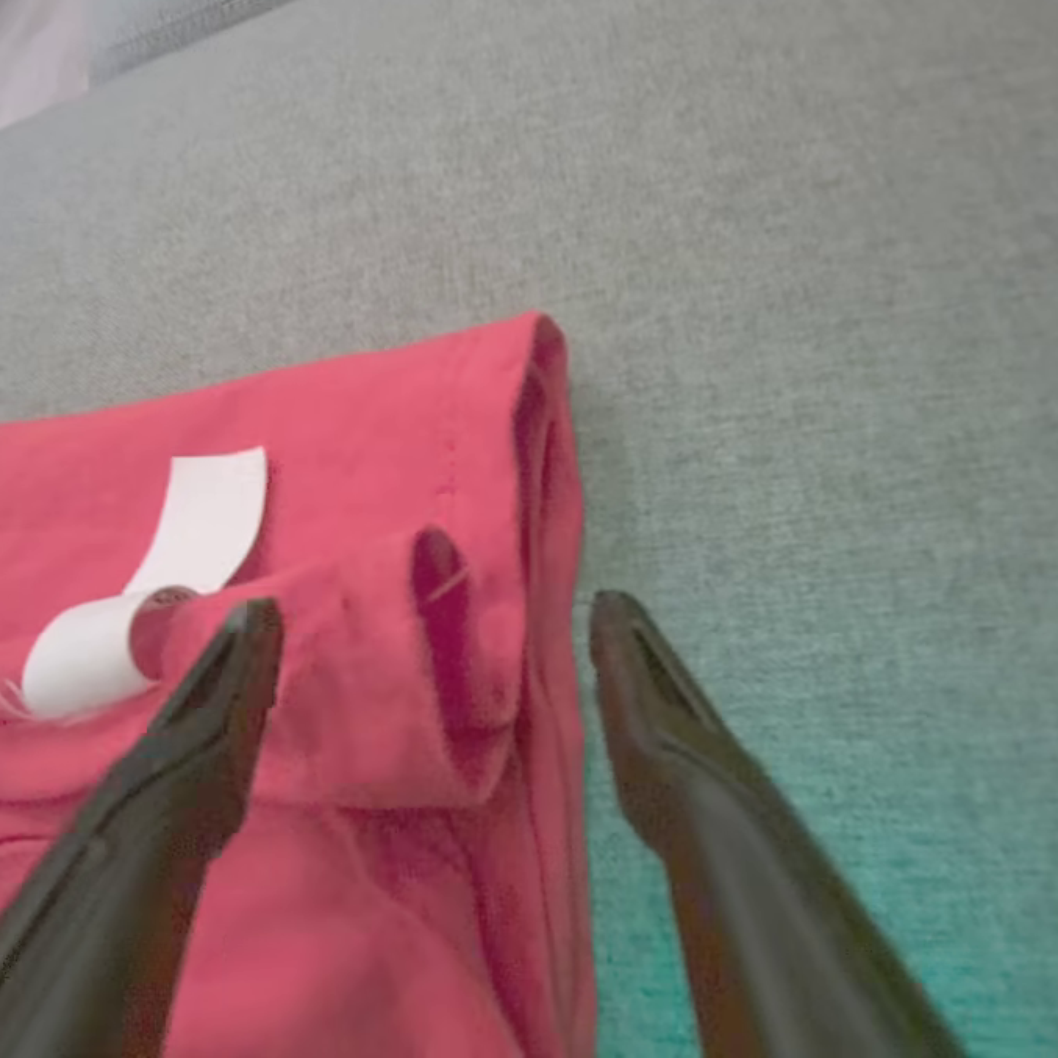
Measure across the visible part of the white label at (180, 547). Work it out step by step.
Real span ≈ 5.9 cm
Opposite edges: (50, 720), (254, 449)
Span in pixels = √((254 − 50)² + (720 − 449)²) = 339 px
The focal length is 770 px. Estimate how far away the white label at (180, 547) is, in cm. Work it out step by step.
Distance = focal length × real span / span in pixels = 770 × 5.9 / 339 = 13.4 cm
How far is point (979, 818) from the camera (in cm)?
9.8
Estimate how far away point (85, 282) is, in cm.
22.3
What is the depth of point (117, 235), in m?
0.230
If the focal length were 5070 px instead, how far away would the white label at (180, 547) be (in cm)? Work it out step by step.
Distance = focal length × real span / span in pixels = 5070 × 5.9 / 339 = 88.2 cm
